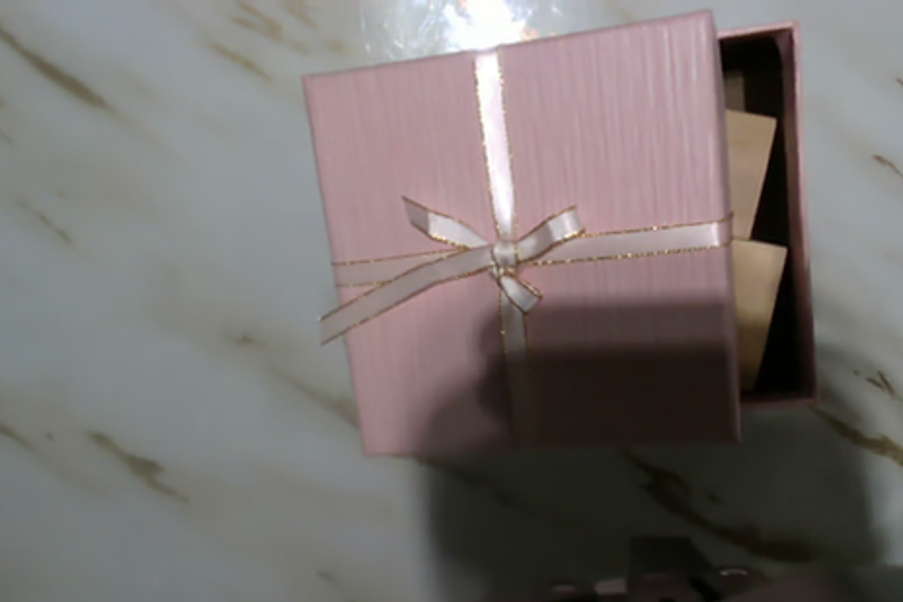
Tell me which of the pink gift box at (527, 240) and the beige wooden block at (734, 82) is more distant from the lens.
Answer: The beige wooden block is further away.
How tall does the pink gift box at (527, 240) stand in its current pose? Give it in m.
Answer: I'd say 0.099 m.
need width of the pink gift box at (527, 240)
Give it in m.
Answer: I'd put it at 0.147 m.
